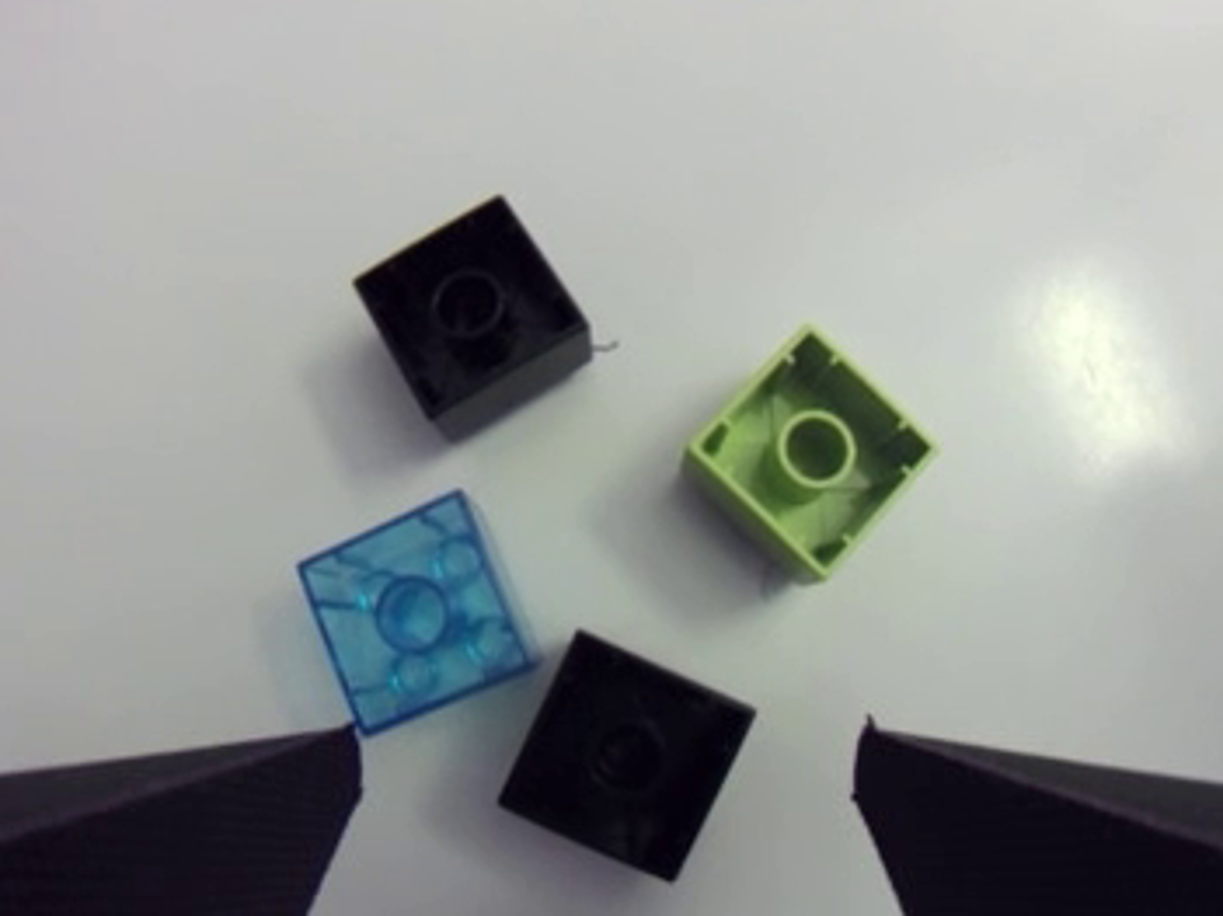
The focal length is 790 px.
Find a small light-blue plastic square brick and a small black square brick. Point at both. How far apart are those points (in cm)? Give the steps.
Small light-blue plastic square brick: pixel (409, 597), depth ≈ 12.7 cm
Small black square brick: pixel (618, 774), depth ≈ 12.6 cm
Difference in the image plane ≈ 4.5 cm
Depth difference = 12.7 - 12.6 = 0.1 cm
Straight-line distance = sqrt(difference in the image plane^2 + depth difference^2) = sqrt(4.5^2 + 0.1^2) = 4.5 cm
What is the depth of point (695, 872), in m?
0.140
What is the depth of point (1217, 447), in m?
0.145
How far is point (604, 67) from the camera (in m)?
0.159
